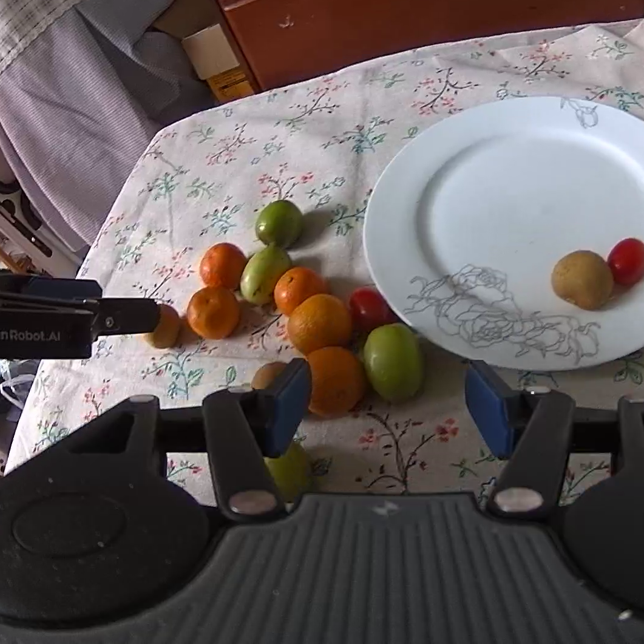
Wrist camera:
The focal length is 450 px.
If the white plate at <476, 209> and the red cherry tomato at <628, 258> were each laid flat in a case, which would need the longer case, the red cherry tomato at <628, 258> or the white plate at <476, 209>?
the white plate
If held right in front of the wrist camera, which would block less of the view, the red cherry tomato at <628, 258> or the white plate at <476, 209>?
the red cherry tomato
If every pixel's x is replaced by image width minus x, does the brown fruit at <581, 275> then sit to the right or left of the green fruit at <392, 352>?
left
If this photo were rotated 180 degrees, would the brown fruit at <581, 275> end up to the right or left of the green fruit at <392, 352>?
left
If you stood in front of the camera looking at it, would the red cherry tomato at <628, 258> be on your left?
yes
